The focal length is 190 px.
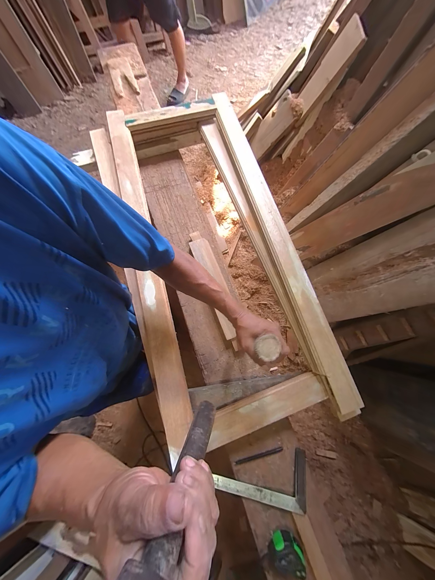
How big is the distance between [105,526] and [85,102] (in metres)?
2.621

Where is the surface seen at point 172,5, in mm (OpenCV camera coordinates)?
(-269, -1704, 1113)

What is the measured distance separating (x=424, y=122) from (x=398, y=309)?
0.589 metres

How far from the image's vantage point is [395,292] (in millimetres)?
650

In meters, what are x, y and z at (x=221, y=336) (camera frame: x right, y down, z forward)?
(0.013, 0.152, 0.608)

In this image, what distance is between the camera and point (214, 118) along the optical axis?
2.448 feet

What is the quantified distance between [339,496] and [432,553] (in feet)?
1.107

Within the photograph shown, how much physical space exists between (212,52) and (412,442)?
3146 millimetres

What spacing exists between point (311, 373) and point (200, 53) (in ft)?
9.005

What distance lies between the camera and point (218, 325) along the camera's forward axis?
2.022 feet

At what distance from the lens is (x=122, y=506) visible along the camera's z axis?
0.149 meters

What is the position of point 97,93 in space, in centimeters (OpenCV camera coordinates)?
(-108.5, -178.0, 168.2)

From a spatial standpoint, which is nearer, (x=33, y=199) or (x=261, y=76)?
(x=33, y=199)

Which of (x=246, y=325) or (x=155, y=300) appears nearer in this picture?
(x=246, y=325)

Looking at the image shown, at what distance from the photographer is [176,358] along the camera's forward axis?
0.494m

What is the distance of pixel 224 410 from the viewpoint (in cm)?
49.6

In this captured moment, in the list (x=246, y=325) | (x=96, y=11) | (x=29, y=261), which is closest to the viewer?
(x=29, y=261)

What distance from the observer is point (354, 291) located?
2.512 feet

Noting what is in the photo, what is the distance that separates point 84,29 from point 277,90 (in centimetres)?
174.0

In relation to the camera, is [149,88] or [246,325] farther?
[149,88]

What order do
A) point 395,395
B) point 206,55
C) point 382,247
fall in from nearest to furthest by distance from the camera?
point 382,247, point 395,395, point 206,55

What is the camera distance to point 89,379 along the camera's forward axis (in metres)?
0.343

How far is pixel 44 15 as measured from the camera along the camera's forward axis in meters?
1.356
